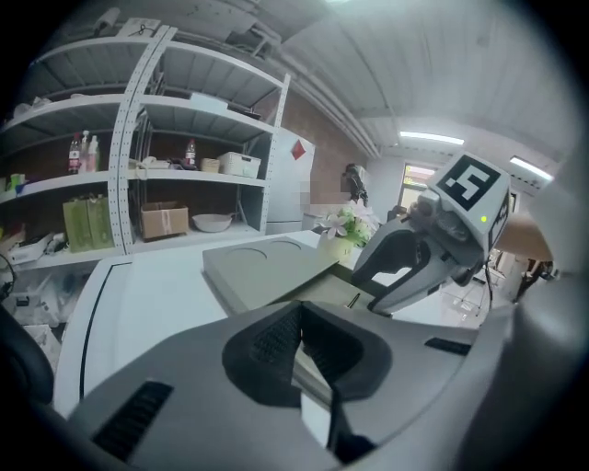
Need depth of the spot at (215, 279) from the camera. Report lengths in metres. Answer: Its depth is about 0.207 metres.
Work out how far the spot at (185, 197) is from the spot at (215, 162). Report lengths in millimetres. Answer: I'd say 676 millimetres.
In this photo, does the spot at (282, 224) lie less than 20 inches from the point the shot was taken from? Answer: no
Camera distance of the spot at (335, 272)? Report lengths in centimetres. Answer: About 31.7 centimetres from the camera.
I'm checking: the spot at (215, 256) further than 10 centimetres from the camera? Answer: yes
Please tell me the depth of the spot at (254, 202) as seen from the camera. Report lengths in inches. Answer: That's 47.3 inches.
